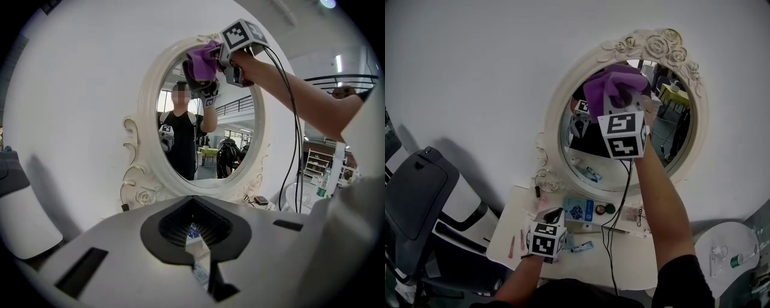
From the camera's viewpoint, the closer of the point at [190, 67] and the point at [138, 101] is the point at [138, 101].
The nearer to the camera, of the point at [259, 131] and the point at [131, 131], is the point at [131, 131].
The distance between the camera and the point at [162, 180] comes out to 10 inches.
The segment joining the point at [190, 67] and the point at [138, 101] has a length of 8 inches.
The Euclidean distance from the point at [162, 180] to the point at [235, 187] measures 12 inches.
In camera coordinates, the point at [235, 187] has a depth of 14 inches.
